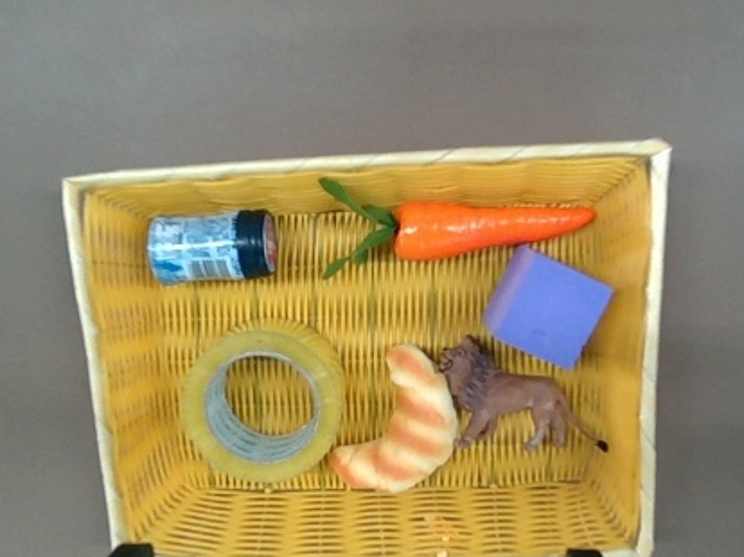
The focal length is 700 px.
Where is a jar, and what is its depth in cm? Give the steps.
Position in the image: (207, 245)
Edges: (148, 251), (275, 242)
Apparent span = √((275 − 148)² + (251 − 242)²) = 127 px
Physical span ≈ 8.4 cm
Distance from the camera = focal length × physical span / apparent span = 700 × 8.4 / 127 = 46.3 cm
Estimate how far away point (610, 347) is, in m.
0.499
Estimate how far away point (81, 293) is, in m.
0.462
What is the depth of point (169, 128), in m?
0.502
